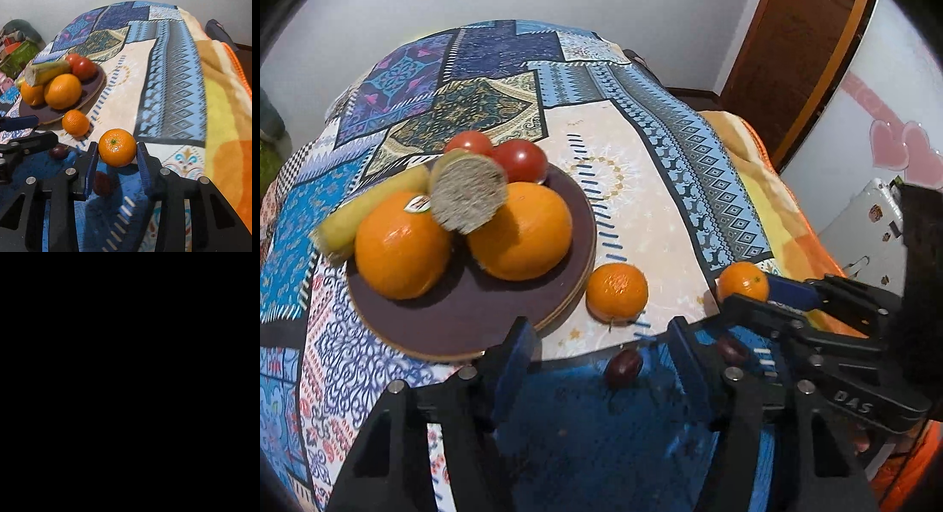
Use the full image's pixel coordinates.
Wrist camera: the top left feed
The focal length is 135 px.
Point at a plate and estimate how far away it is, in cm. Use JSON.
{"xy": [50, 112], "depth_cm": 22.1}
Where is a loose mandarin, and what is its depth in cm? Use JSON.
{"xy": [75, 123], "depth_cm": 16.3}
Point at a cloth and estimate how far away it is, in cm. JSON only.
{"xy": [163, 79], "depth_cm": 17.9}
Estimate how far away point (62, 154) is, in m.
0.16
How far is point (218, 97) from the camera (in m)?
0.14
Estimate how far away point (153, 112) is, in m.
0.16
